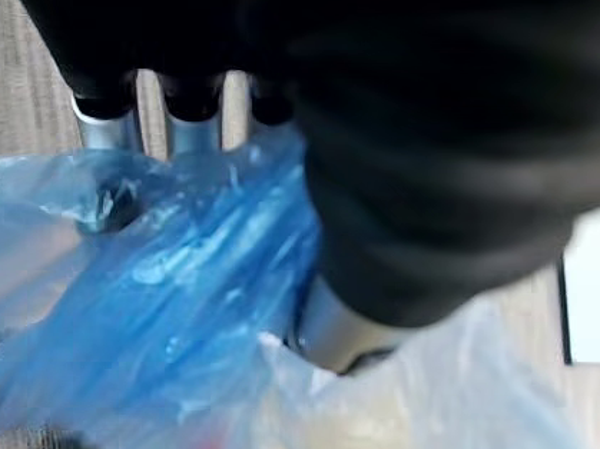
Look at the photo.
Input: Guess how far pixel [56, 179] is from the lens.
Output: Somewhere near 114 mm.
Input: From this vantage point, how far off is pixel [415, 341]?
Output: 160 mm from the camera.
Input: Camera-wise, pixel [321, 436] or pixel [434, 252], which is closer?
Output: Pretty sure it's pixel [434, 252].
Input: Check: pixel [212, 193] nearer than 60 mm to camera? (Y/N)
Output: N
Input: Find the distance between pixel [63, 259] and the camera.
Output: Approximately 113 mm.
